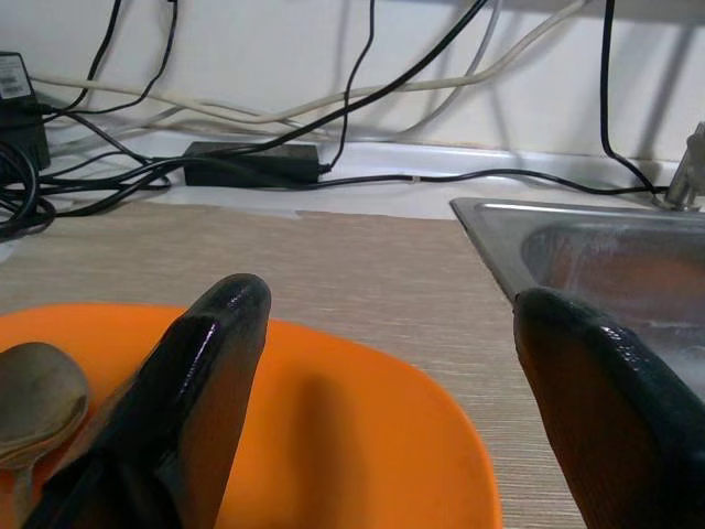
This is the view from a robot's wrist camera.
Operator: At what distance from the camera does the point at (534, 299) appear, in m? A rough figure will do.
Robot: Its depth is about 0.09 meters.
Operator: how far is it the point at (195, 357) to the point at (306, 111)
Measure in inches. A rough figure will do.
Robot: 17 inches
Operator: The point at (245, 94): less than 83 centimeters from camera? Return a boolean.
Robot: True
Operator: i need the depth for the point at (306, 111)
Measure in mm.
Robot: Roughly 457 millimeters from the viewpoint.
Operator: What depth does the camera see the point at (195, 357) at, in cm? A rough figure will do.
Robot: Estimated at 7 centimeters.
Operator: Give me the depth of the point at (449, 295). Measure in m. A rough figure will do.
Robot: Looks like 0.29 meters.
